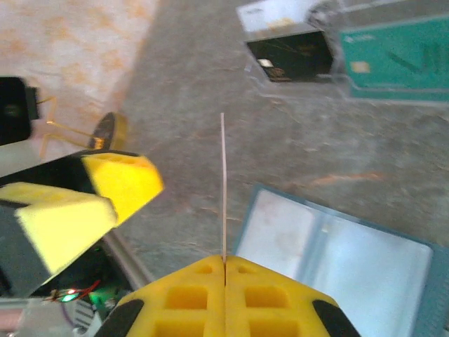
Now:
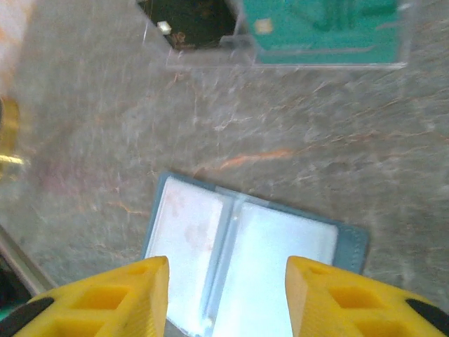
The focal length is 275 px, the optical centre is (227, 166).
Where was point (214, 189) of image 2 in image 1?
[304, 203]
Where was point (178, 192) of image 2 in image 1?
[270, 203]
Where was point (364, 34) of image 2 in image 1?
out of view
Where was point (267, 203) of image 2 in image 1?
[358, 220]
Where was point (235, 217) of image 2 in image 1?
[325, 230]
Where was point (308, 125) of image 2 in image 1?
[401, 152]
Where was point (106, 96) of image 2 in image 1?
[205, 117]
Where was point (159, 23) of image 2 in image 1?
[261, 60]
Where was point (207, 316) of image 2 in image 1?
hidden
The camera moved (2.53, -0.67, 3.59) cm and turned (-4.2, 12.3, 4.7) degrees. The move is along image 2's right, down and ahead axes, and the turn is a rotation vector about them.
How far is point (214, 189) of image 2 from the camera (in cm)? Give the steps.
In image 1: (304, 203)
Lens distortion: small
With the camera's turn undone = (304, 203) rotated by (4.2, -12.3, -4.7) degrees = (245, 178)
Shift in x = 245 - 214 = 31 px
Pixels from centre = 245 - 227 = 18 px
Depth = (focal length × move right - pixels from centre × move ahead) / shift = (275 × 2.53 - 18 × 3.59) / 31 = (695.75 - 64.62) / 31 = 631.13 / 31 = 20.4 cm
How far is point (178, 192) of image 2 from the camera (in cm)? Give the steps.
In image 1: (270, 203)
Lens distortion: small
With the camera's turn undone = (270, 203) rotated by (4.2, -12.3, -4.7) degrees = (213, 181)
Shift in x = 213 - 178 = 35 px
Pixels from centre = 213 - 227 = -14 px
Depth = (focal length × move right - pixels from centre × move ahead) / shift = (275 × 2.53 - (-14) × 3.59) / 35 = (695.75 - (-50.26)) / 35 = 746.01 / 35 = 21.3 cm
